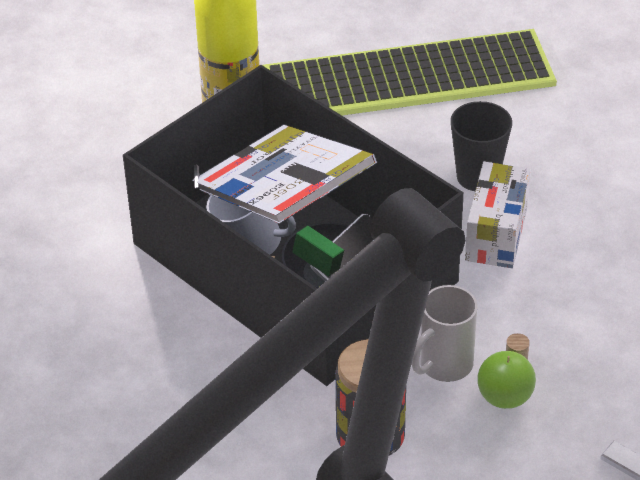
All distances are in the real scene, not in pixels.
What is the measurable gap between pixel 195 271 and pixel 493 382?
44.5 centimetres

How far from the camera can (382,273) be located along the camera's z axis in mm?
1792

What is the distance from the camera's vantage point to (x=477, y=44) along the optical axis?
2851mm

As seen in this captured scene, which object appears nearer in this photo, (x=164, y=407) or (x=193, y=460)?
(x=193, y=460)

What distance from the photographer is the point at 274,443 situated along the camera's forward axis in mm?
2322

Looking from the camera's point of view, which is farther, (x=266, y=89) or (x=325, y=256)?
(x=266, y=89)

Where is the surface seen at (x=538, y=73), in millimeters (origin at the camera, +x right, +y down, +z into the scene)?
(334, -255, 2799)

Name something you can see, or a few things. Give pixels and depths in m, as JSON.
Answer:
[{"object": "keyboard", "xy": [422, 72], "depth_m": 2.809}, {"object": "book", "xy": [284, 173], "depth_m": 2.403}]

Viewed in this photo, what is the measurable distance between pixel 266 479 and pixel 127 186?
0.471 m

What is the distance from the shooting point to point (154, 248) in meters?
2.537

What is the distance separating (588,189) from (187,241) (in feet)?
1.969

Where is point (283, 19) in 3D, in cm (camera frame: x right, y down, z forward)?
(-5.8, -35.3, 292.9)

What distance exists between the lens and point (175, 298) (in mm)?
2502

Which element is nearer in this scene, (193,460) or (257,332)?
(193,460)

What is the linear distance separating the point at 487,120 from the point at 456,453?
1.813 ft

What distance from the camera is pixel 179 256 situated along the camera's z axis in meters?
2.494

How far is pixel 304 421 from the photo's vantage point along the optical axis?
234.6 centimetres

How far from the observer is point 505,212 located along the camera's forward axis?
2501 millimetres
